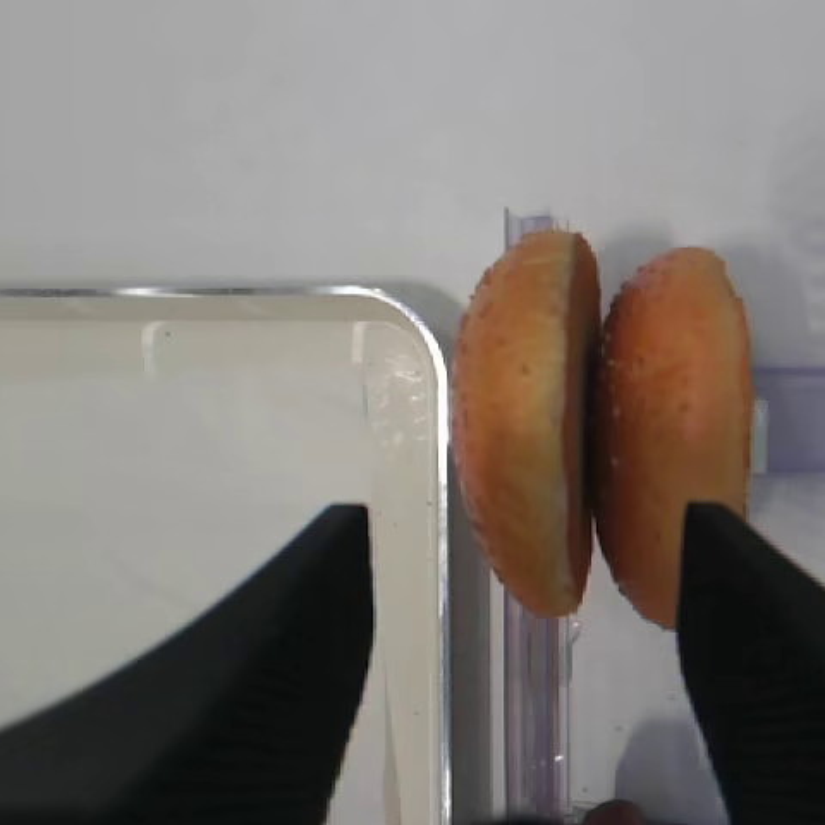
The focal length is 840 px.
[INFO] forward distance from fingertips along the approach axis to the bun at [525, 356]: 5.3 centimetres
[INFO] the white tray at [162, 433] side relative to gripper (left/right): Left
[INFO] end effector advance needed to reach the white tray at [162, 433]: 16.7 centimetres
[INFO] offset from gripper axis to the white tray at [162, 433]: Left: 12.7 centimetres and down: 5.7 centimetres
